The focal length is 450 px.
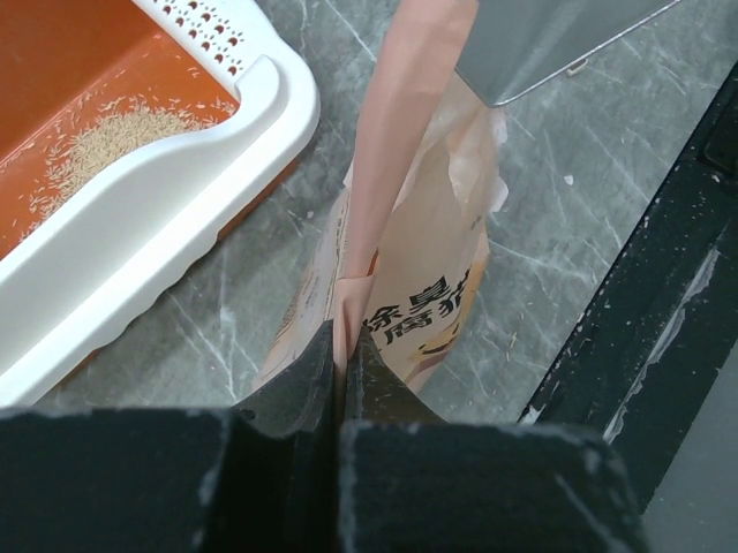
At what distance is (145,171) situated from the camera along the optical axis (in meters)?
0.268

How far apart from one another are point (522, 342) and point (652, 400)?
0.377 ft

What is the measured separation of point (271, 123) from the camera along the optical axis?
31.8cm

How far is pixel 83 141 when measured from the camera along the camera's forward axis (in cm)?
44.0

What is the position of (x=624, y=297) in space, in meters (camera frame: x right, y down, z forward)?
(0.228, 0.016, 0.397)

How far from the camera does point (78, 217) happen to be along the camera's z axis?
10.05 inches

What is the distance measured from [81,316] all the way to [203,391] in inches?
5.23

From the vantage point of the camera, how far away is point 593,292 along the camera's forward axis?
0.400 m

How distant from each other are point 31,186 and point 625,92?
0.586 meters

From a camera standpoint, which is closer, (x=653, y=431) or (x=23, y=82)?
(x=653, y=431)

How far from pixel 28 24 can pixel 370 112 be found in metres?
0.444

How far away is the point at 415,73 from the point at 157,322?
0.387 m

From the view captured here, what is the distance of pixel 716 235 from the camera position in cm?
40.2

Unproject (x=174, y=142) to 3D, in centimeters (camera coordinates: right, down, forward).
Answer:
(-11.8, -8.4, 27.5)

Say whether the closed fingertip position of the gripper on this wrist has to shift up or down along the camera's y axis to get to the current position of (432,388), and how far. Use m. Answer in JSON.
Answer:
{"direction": "down", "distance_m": 0.077}

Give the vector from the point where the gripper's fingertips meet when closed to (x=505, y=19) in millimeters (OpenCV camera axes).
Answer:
(62, -124, 32)

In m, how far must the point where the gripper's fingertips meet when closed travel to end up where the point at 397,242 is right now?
0.036

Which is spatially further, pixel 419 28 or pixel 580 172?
pixel 580 172

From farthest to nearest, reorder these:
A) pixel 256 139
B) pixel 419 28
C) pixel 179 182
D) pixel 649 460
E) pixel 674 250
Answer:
pixel 674 250
pixel 649 460
pixel 256 139
pixel 179 182
pixel 419 28

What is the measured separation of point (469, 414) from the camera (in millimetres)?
385

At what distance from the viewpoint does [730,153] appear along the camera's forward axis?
0.409 meters

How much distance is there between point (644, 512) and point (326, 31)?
527mm

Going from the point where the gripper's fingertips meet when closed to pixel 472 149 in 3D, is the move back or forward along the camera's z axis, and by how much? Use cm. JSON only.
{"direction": "forward", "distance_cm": 3.8}

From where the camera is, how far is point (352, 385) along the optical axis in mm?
93

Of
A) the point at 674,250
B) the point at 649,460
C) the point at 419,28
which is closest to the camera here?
the point at 419,28

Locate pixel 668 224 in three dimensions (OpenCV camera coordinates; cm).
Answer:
(27.4, -5.1, 40.7)

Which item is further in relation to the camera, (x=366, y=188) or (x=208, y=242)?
(x=208, y=242)
